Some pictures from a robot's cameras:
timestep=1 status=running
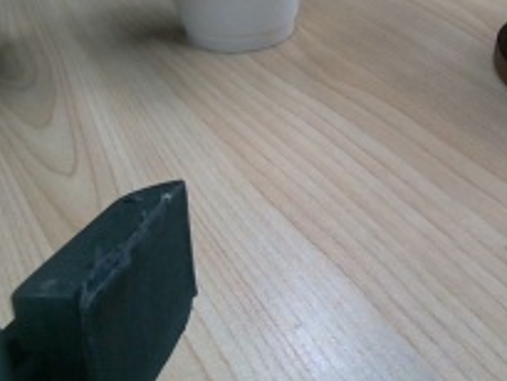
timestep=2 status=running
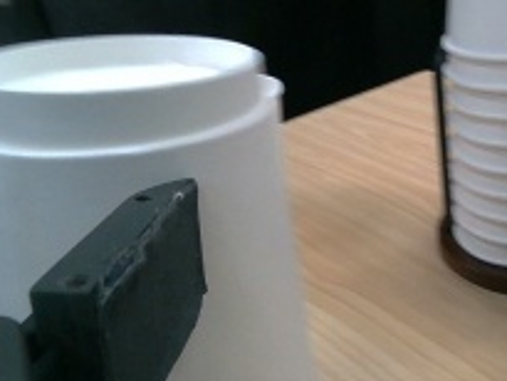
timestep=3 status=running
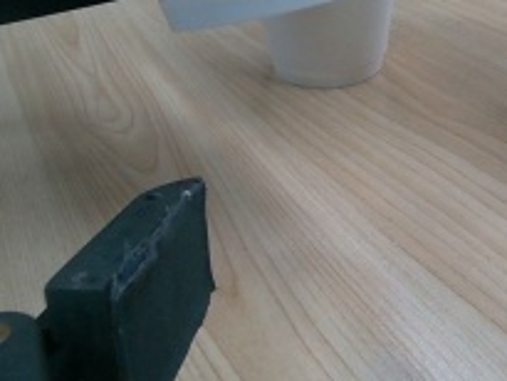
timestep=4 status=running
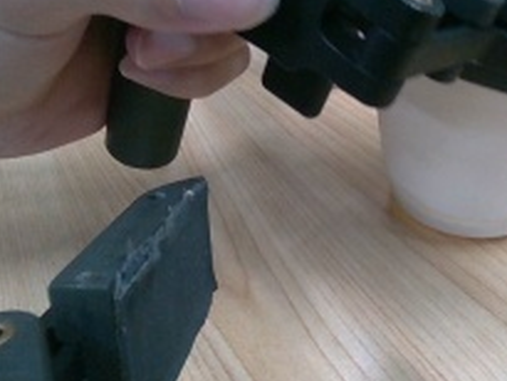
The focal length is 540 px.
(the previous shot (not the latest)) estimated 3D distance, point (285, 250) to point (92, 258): 4 inches
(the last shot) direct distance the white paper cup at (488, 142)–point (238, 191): 4 inches
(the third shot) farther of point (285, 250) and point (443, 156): point (443, 156)
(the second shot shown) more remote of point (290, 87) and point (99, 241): point (290, 87)
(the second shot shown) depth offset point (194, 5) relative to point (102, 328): 46 inches
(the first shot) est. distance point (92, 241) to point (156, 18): 11 inches
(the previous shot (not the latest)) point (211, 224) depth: 8 inches
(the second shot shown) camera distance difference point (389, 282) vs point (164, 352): 9 inches
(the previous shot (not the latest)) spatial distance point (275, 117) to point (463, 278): 5 inches
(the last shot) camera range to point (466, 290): 6 inches
